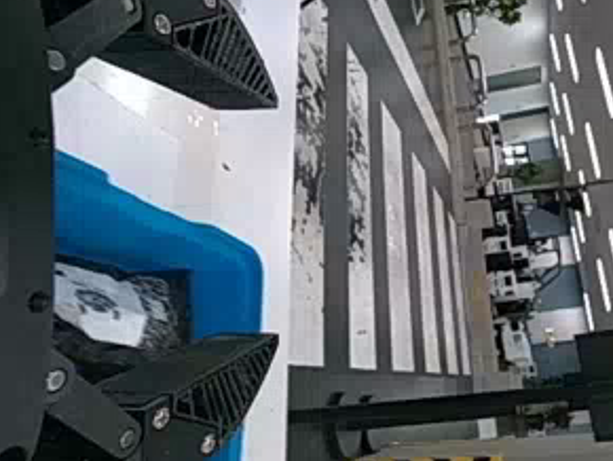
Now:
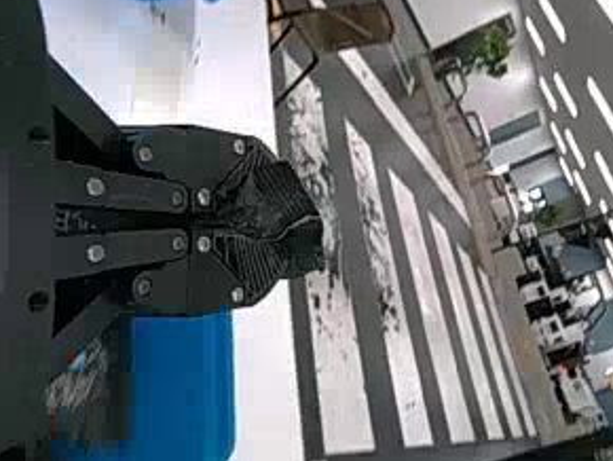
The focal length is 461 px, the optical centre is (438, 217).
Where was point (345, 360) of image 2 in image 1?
[310, 283]
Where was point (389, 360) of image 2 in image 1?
[350, 288]
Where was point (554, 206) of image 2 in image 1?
[536, 164]
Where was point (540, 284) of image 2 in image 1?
[503, 239]
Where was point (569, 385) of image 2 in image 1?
[510, 336]
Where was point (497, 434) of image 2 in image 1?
[435, 369]
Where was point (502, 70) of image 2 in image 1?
[514, 18]
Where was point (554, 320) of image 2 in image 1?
[510, 275]
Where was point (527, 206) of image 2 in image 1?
[509, 159]
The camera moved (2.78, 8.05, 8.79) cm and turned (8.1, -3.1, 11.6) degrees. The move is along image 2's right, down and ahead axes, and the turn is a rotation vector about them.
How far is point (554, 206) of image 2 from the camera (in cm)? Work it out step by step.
In image 1: (536, 164)
Lens distortion: small
With the camera's turn undone = (536, 164) rotated by (-8.1, 3.1, -11.6) degrees = (555, 208)
Parallax in y = 208 - 206 = 2 px, too small to triangulate
Depth: about 986.0 cm
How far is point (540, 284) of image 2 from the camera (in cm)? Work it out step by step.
In image 1: (503, 239)
Lens distortion: small
With the camera's turn undone = (503, 239) rotated by (-8.1, 3.1, -11.6) degrees = (540, 289)
Parallax in y = 289 - 284 = 5 px, too small to triangulate
Depth: about 936.7 cm
